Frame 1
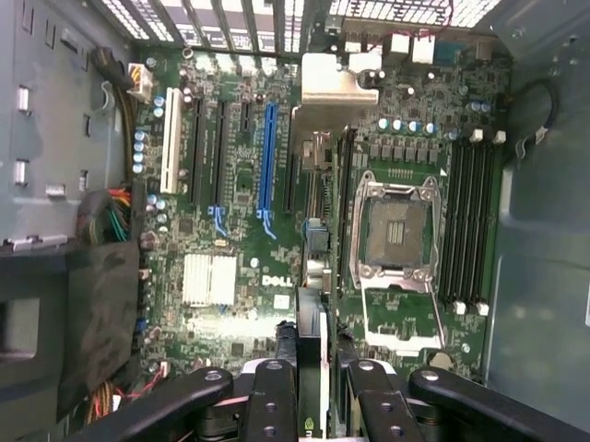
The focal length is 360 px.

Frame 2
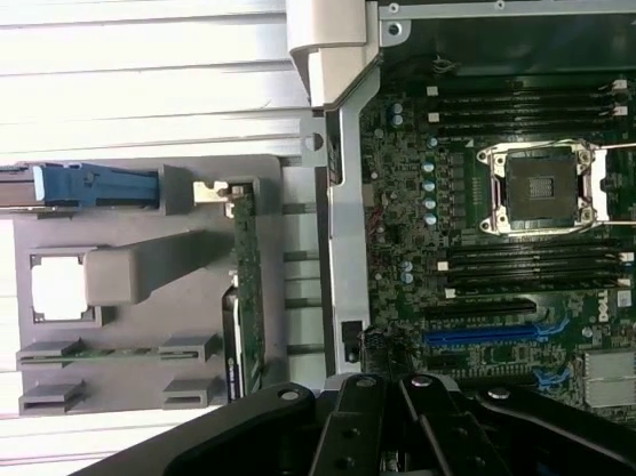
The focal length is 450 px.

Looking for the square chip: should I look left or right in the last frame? Right
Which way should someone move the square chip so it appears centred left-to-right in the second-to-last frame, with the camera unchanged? Left
